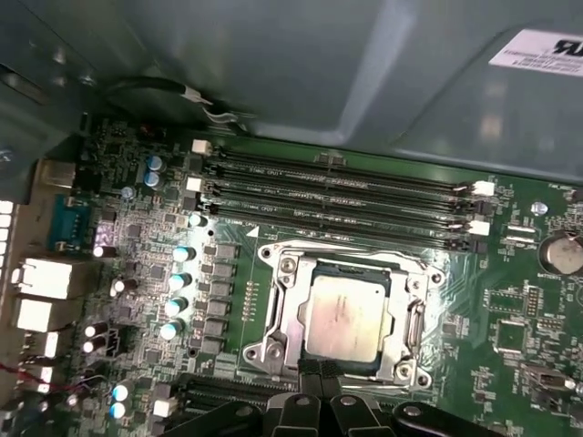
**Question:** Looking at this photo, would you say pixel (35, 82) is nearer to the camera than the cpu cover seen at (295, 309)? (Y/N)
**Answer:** Y

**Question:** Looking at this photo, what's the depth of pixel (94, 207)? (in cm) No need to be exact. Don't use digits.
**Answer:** twenty centimetres

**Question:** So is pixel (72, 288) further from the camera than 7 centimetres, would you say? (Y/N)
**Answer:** Y

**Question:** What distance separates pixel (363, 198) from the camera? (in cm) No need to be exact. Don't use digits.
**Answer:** twenty centimetres

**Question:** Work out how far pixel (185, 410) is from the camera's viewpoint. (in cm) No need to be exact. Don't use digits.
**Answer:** nineteen centimetres

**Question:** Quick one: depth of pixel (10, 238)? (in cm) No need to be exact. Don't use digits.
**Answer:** seventeen centimetres

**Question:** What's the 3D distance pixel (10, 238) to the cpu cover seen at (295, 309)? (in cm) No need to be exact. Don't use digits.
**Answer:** fourteen centimetres

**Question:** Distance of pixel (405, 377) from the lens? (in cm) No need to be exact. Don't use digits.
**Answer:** nineteen centimetres

